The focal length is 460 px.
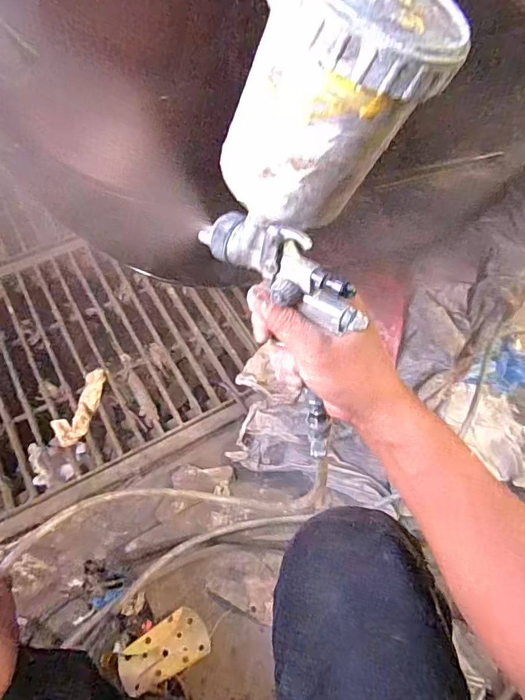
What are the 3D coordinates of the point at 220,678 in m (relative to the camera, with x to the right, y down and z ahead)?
(-0.069, 0.532, 0.749)

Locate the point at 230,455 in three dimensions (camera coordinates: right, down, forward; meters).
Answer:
(-0.064, 0.207, 0.908)

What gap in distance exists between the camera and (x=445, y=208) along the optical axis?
2.560 feet

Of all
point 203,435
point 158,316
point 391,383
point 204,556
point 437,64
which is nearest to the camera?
point 437,64

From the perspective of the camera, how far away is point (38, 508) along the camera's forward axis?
0.816 meters

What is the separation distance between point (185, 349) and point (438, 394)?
519mm

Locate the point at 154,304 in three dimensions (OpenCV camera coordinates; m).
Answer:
(-0.249, -0.105, 1.051)

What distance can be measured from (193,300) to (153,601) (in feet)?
2.009

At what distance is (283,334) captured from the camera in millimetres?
354

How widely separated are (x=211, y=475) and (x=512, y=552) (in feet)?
1.985

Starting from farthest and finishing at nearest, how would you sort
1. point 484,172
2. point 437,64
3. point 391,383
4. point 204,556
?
point 204,556 > point 484,172 > point 391,383 > point 437,64

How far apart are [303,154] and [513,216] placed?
70.5 centimetres

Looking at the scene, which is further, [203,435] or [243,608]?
[203,435]

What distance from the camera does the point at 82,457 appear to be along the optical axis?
86.9cm

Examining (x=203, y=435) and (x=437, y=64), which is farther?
(x=203, y=435)

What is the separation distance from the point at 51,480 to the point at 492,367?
92.0cm

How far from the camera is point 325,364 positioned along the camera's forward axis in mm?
347

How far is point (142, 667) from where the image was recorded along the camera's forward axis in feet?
2.379

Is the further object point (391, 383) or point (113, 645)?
point (113, 645)

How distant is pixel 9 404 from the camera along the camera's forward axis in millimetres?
908

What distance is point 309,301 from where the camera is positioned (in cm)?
34.9

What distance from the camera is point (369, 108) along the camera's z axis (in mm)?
225

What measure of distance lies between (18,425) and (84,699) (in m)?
0.536
